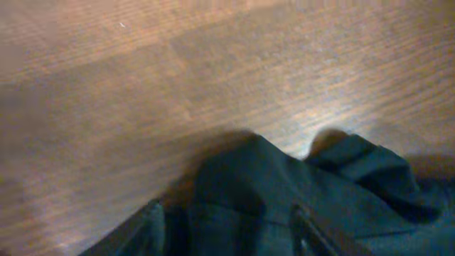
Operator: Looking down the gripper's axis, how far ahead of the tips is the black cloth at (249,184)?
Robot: ~0.04 m
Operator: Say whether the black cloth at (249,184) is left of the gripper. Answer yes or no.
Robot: no
